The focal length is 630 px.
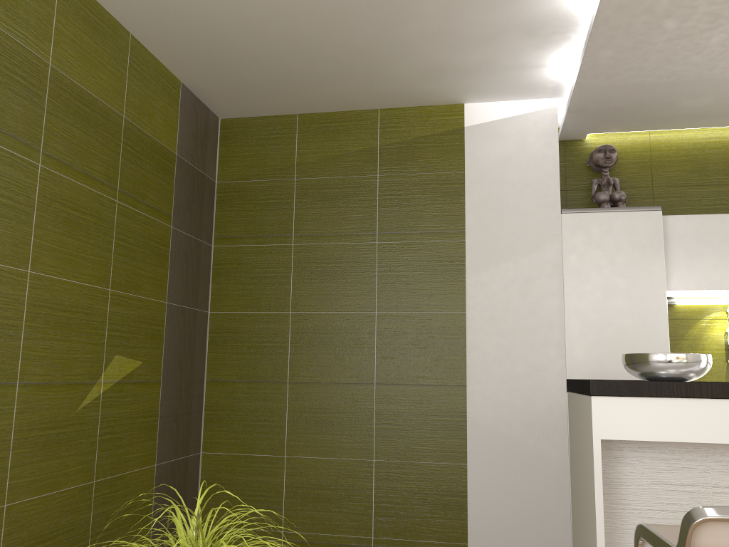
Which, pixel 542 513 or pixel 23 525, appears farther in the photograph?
pixel 542 513

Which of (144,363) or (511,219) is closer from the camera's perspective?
(144,363)

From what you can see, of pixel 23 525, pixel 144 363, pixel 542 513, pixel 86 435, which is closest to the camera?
pixel 23 525

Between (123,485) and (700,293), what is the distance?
128 inches

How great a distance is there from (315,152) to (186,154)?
2.55 ft

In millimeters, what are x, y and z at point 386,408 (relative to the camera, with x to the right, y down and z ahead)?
(124, 768, 3593)

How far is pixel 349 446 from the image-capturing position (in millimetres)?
3599

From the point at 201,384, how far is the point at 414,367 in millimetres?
1279

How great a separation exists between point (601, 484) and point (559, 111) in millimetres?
2499

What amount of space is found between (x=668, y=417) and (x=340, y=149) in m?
2.48

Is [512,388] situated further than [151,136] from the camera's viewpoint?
Yes

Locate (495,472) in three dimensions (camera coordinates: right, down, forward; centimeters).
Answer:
(71, 108, 343)

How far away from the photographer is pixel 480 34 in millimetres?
3019

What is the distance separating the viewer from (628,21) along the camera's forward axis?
2.73 meters

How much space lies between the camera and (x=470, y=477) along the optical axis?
3.45m

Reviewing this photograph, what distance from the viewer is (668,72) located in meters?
3.18

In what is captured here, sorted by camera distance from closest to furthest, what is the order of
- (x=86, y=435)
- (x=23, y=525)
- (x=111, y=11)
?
(x=23, y=525) → (x=86, y=435) → (x=111, y=11)

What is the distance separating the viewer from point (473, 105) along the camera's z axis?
3780 mm

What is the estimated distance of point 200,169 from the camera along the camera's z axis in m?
3.80

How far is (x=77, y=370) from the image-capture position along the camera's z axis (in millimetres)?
2637

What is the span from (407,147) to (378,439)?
1.73 meters

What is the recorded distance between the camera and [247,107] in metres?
3.91

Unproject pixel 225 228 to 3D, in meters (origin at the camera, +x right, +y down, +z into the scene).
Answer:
(-0.87, -0.28, 3.96)
